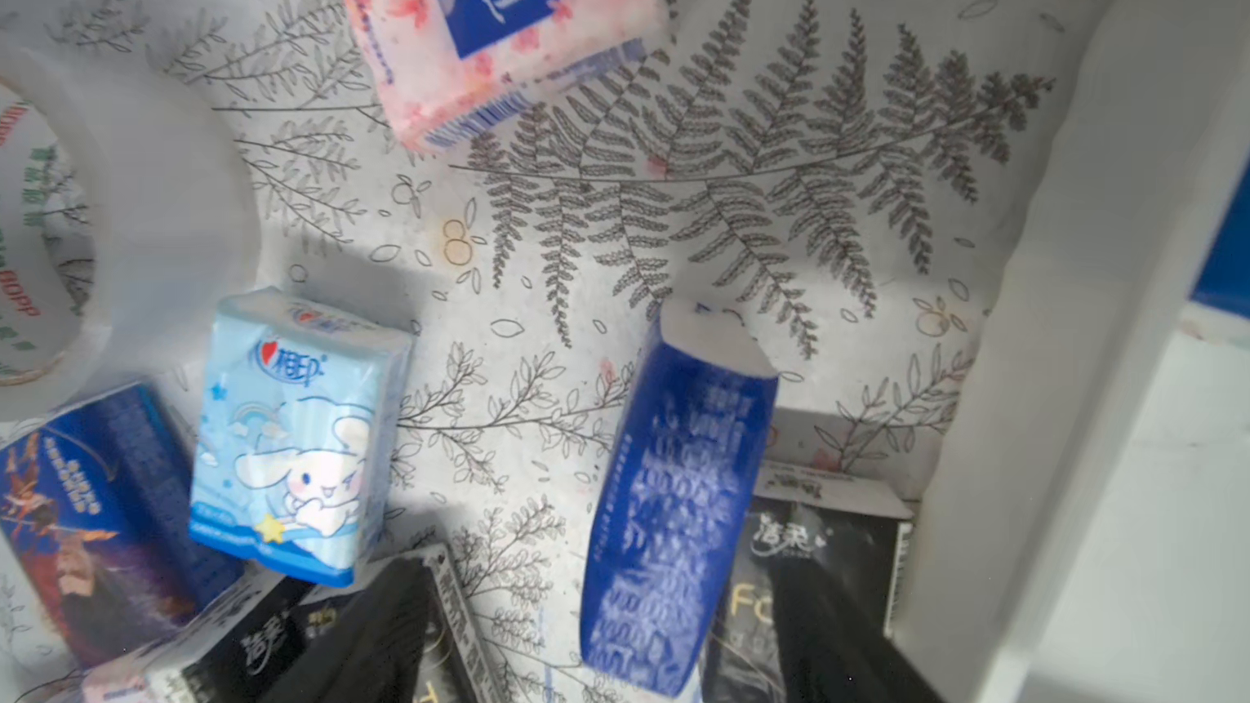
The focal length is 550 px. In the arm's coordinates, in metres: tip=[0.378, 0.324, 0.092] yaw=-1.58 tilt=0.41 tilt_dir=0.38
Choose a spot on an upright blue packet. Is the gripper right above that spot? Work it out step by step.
Upright blue packet: at (673, 507)
Spot straight below the gripper: (621, 517)
Gap right in the image ≈ 0.011 m
Gap up in the image ≈ 0.003 m
Image right, in the arm's axes = (cos(yaw), sin(yaw)) = (cos(-1.58), sin(-1.58)) = (-0.009, -1.000)
Image up, in the arm's axes = (-sin(yaw), cos(yaw)) = (1.000, -0.009)
Move = gap right * image right + gap up * image up = 0.011 * (-0.009, -1.000) + 0.003 * (1.000, -0.009) = (0.003, -0.011) m
Goal = tip + move = (0.378, 0.324) + (0.003, -0.011) = (0.381, 0.313) m
Distance to move = sqrt(0.003^2 + (-0.011)^2) = 0.011 m
Lined up (within 0.02 m)? 0.011 < 0.02, so yes
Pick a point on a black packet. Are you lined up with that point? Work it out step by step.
Black packet: at (834, 541)
Spot straight below the gripper: (621, 517)
Gap right in the image ≈ 0.051 m
Gap up in the image ≈ -0.017 m
Image right, in the arm's axes = (cos(yaw), sin(yaw)) = (cos(-1.58), sin(-1.58)) = (-0.009, -1.000)
Image up, in the arm's axes = (-sin(yaw), cos(yaw)) = (1.000, -0.009)
Move = gap right * image right + gap up * image up = 0.051 * (-0.009, -1.000) + (-0.017) * (1.000, -0.009) = (-0.017, -0.051) m
Goal = tip + move = (0.378, 0.324) + (-0.017, -0.051) = (0.361, 0.273) m
Distance to move = sqrt((-0.017)^2 + (-0.051)^2) = 0.054 m
Lined up (within 0.02 m)? 0.054 >= 0.02, so no
